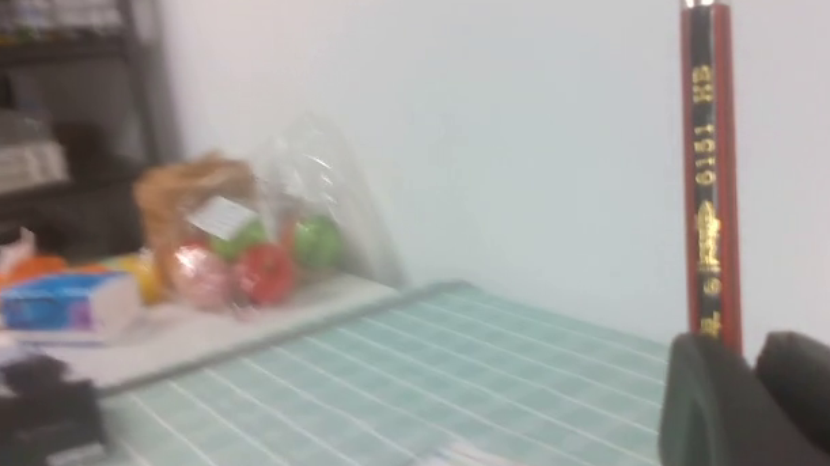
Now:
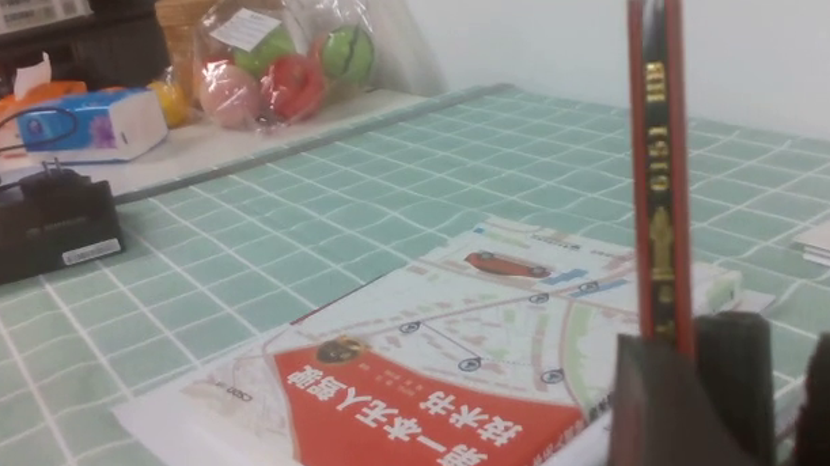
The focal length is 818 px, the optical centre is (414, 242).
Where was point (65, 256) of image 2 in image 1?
[49, 458]
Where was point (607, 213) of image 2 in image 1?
[557, 439]
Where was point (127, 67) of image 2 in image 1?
[95, 225]
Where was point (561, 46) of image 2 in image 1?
[513, 258]
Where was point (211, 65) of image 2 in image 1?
[186, 249]
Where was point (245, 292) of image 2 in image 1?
out of view
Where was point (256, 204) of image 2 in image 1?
[231, 405]
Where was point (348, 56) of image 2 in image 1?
[316, 245]
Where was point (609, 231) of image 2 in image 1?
[559, 462]
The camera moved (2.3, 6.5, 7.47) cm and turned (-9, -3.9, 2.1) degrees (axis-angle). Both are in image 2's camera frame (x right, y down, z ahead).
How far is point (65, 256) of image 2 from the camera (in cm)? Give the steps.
In image 1: (49, 458)
Lens distortion: small
Without the rotation = (49, 458) rotated by (9, 3.9, -2.1) degrees = (129, 332)
Shift in y = 332 − 256 = 76 px
Pixels from centre = 332 − 242 = 90 px
Depth = (focal length × move down − pixels from centre × move ahead) ÷ shift = (818 × 6.5 − 90 × 7.47) ÷ 76 = (5317 − 672.3) ÷ 76 = 4644.7 ÷ 76 = 61.1 cm
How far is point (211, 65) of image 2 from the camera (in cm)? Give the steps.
In image 1: (186, 249)
Lens distortion: small
Without the rotation = (186, 249) rotated by (9, 3.9, -2.1) degrees = (241, 128)
Shift in y = 128 − 65 = 63 px
Pixels from centre = 128 − 242 = -114 px
Depth = (focal length × move down − pixels from centre × move ahead) ÷ shift = (818 × 6.5 − (-114) × 7.47) ÷ 63 = (5317 − (-851.58)) ÷ 63 = 6168.58 ÷ 63 = 97.9 cm
